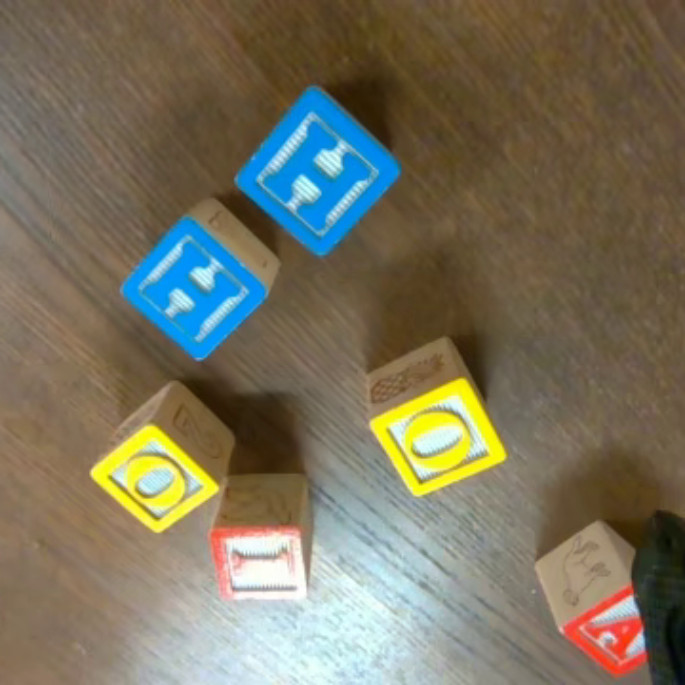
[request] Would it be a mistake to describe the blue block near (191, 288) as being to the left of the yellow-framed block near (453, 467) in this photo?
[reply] No.
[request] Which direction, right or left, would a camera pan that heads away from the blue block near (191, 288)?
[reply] Right.
